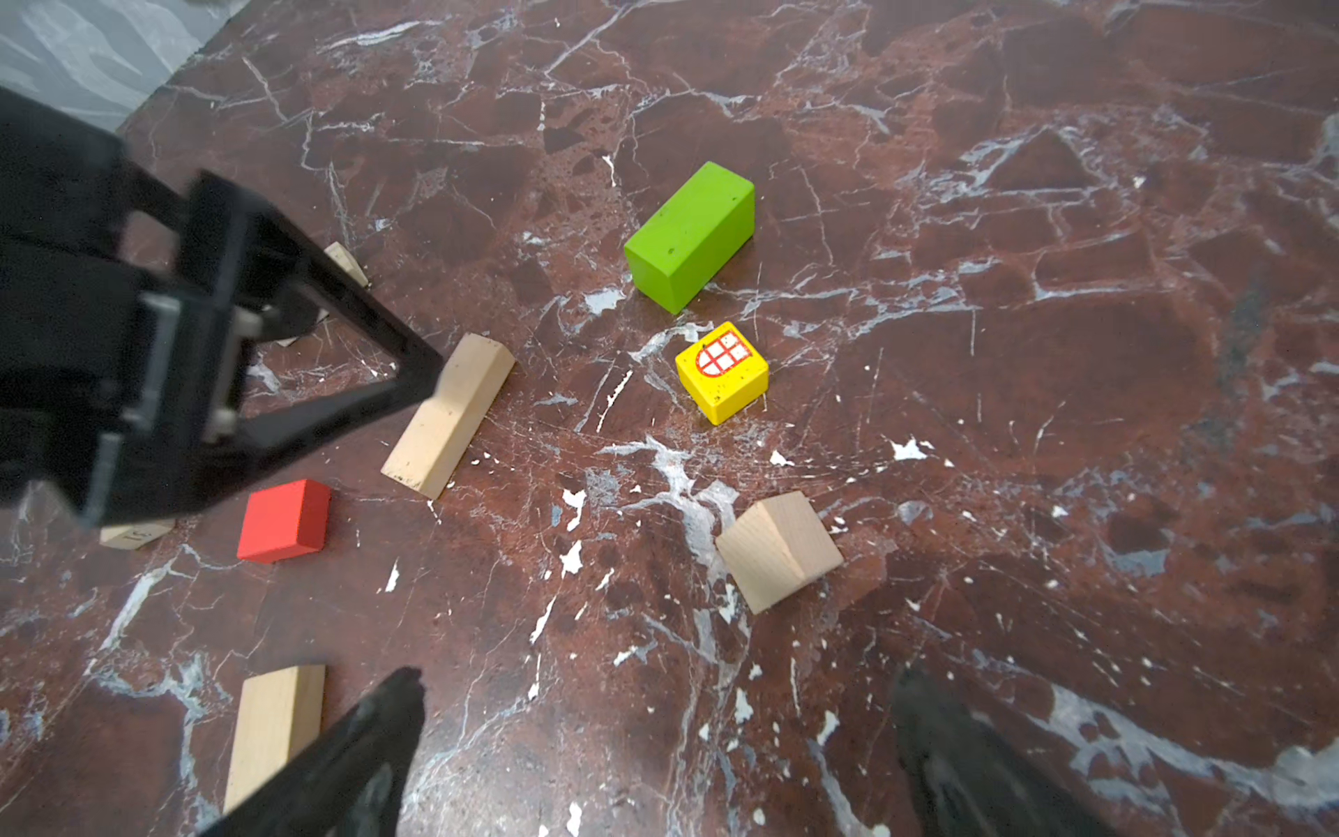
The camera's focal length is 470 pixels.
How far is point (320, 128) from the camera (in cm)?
37.1
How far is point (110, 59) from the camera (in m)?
0.480
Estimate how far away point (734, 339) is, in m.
0.201
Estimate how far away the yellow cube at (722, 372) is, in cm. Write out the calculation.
Physical size ≈ 3.2 cm
Endpoints: (691, 395), (755, 349)
Size in pixels = √((755 - 691)² + (395 - 349)²) = 79 px
Depth = focal length × physical size / size in pixels = 470 × 3.2 / 79 = 19.0 cm
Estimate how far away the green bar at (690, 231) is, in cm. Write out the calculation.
Physical size ≈ 3.9 cm
Endpoints: (663, 205), (724, 263)
Size in pixels = √((724 - 663)² + (263 - 205)²) = 84 px
Depth = focal length × physical size / size in pixels = 470 × 3.9 / 84 = 21.8 cm
